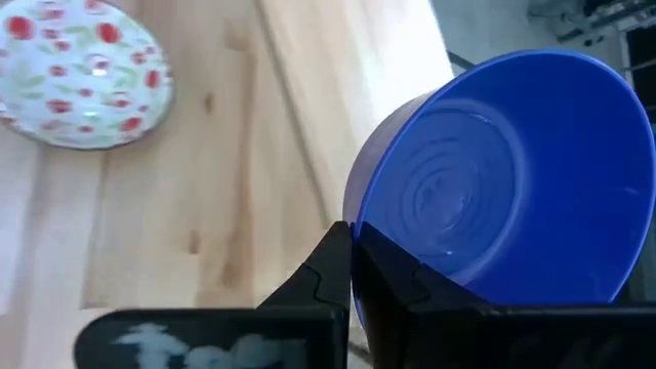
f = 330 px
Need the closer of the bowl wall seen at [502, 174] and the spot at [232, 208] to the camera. the bowl wall seen at [502, 174]
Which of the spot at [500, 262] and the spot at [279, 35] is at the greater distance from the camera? the spot at [279, 35]
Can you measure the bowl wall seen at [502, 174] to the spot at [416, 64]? 19.4 cm
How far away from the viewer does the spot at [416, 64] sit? 31.6 cm
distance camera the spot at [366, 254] 8.6 cm
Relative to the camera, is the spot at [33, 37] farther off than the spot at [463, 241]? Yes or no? yes
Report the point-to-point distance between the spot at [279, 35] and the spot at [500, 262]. 20.1 cm
